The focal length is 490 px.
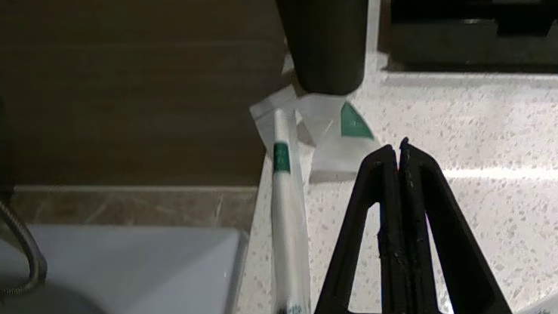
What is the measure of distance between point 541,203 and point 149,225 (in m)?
0.515

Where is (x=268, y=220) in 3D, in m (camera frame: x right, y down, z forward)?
(-0.007, 0.047, 0.361)

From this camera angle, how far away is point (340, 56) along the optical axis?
0.393 metres

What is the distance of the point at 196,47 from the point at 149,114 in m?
0.129

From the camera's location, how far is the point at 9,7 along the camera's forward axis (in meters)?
0.515

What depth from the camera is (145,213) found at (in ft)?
2.316

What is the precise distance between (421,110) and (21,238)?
47.0 centimetres

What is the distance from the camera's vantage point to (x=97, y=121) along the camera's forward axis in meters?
0.632

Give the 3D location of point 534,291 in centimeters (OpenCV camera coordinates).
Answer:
(16.5, 8.8, 29.2)

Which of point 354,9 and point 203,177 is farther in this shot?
point 203,177

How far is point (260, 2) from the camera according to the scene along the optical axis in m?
0.460

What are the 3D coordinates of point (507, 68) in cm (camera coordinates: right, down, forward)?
(20.5, -8.1, 42.0)

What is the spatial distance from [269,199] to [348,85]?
0.125 metres

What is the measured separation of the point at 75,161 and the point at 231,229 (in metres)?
0.234

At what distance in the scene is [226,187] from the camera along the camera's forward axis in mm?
710

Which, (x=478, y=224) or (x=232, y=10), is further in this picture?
(x=232, y=10)

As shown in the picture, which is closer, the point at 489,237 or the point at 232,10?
the point at 489,237

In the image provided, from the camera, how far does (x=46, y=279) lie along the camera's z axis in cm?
65.0

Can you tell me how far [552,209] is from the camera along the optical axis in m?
0.326

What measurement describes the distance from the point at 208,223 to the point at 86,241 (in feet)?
0.505

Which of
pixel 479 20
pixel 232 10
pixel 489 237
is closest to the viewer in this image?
pixel 489 237

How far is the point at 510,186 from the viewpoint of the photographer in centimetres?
34.4

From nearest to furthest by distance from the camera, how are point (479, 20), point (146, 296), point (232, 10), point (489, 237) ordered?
point (489, 237) < point (479, 20) < point (232, 10) < point (146, 296)
